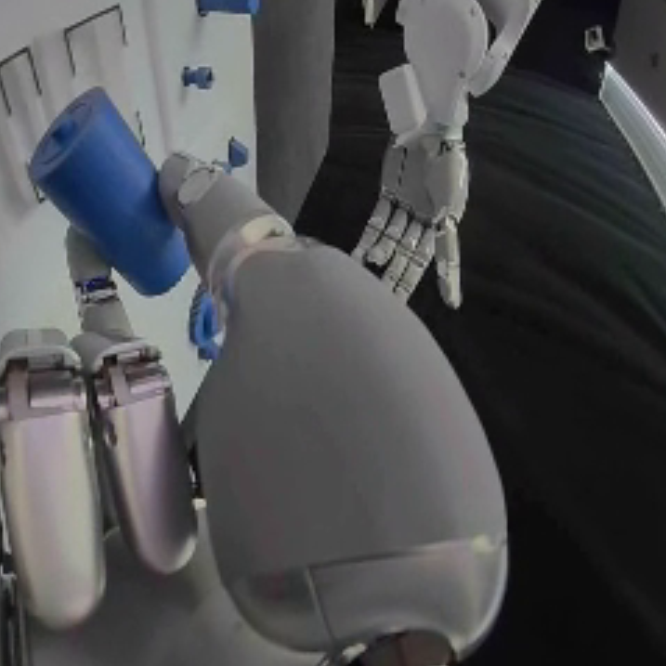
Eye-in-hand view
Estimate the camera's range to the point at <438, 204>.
351 millimeters
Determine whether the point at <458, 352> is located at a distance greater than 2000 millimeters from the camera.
No
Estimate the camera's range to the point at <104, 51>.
148 millimeters
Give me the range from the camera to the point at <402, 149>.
389 millimeters
